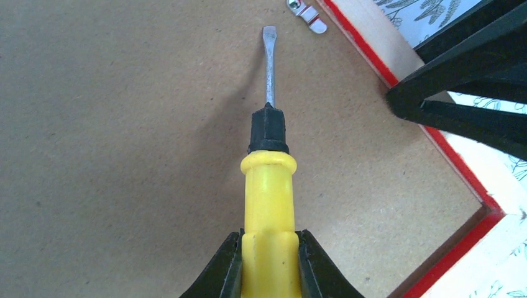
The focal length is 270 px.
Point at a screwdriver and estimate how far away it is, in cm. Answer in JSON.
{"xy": [270, 240], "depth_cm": 7.7}
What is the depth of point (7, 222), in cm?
11.5
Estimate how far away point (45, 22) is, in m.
0.12
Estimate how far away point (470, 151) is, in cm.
13.0
